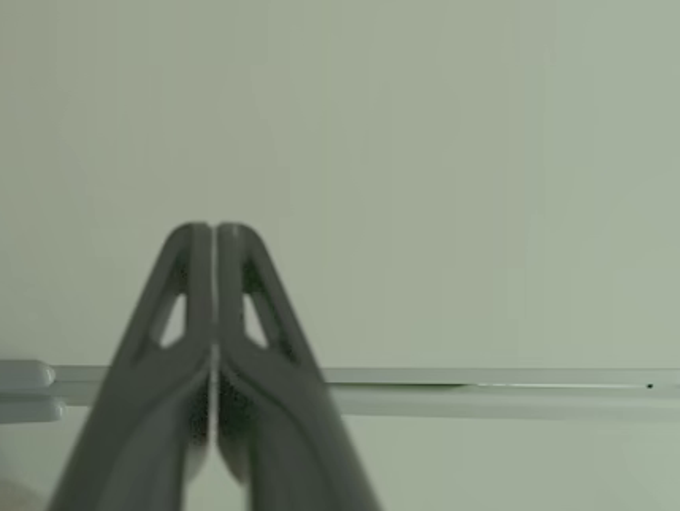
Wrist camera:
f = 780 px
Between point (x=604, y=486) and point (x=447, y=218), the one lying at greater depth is point (x=604, y=486).
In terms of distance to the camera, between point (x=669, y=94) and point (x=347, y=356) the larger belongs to point (x=347, y=356).
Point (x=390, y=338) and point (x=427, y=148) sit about 22.8 cm from each other.
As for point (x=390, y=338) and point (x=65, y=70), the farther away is point (x=390, y=338).
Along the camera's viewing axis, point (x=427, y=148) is 69.4 cm out.
